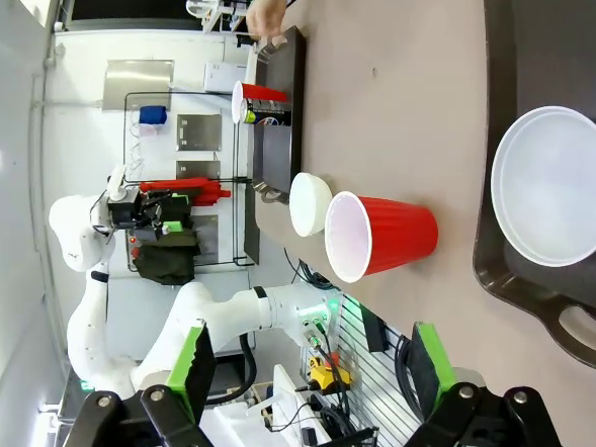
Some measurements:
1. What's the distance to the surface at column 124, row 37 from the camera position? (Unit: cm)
Roughly 310.8 cm from the viewpoint.
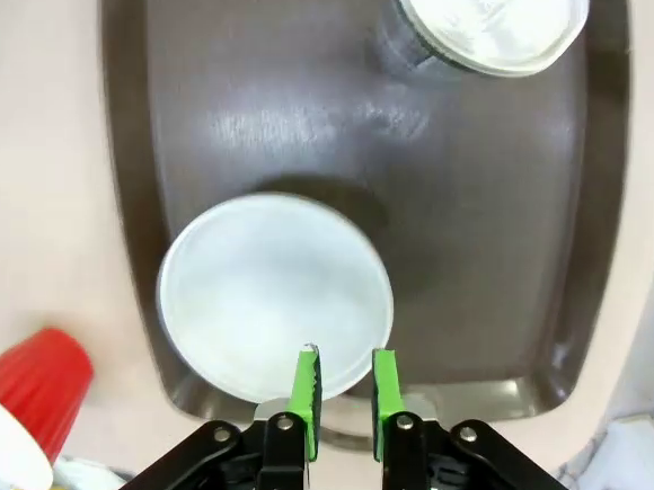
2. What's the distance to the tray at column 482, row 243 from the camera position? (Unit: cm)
Roughly 23.4 cm from the viewpoint.
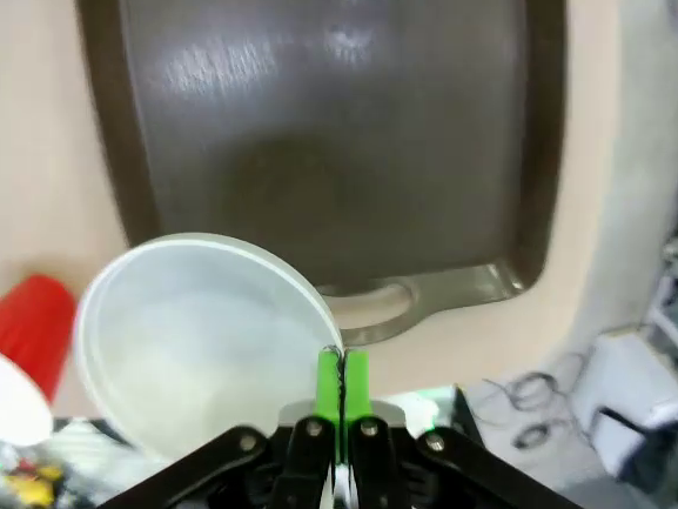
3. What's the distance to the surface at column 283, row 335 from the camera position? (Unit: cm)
Roughly 17.8 cm from the viewpoint.
